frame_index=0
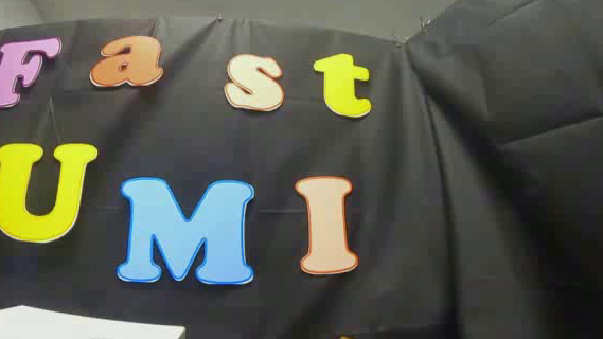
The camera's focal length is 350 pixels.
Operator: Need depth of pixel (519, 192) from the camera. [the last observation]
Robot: Approx. 60.9 centimetres
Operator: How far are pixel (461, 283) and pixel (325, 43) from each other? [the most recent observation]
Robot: Approx. 93.7 centimetres
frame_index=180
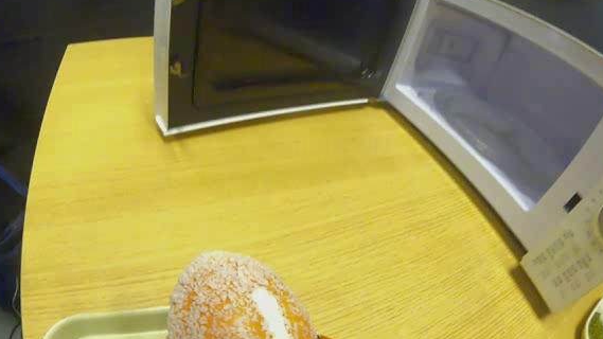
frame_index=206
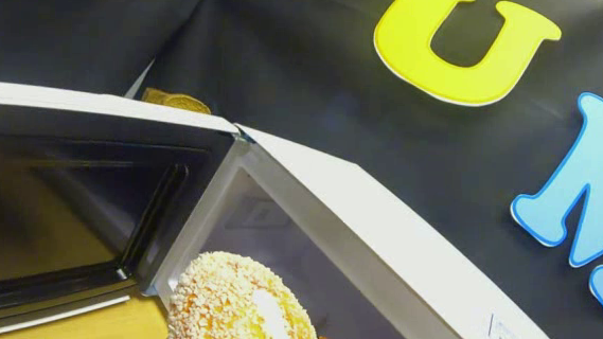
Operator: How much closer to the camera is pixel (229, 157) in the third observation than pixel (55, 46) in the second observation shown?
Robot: 51.0 centimetres
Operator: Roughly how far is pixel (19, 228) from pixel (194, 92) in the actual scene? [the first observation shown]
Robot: Approx. 68.5 centimetres
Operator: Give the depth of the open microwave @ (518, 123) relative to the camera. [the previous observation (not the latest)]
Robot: Approx. 39.8 centimetres
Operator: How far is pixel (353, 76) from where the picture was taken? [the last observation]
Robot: Approx. 67.7 centimetres
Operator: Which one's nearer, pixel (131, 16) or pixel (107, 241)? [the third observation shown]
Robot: Pixel (107, 241)
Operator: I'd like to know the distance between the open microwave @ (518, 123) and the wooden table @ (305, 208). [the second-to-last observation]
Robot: Approx. 33.8 centimetres
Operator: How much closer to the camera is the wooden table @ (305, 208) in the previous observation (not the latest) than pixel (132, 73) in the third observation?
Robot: 49.6 centimetres
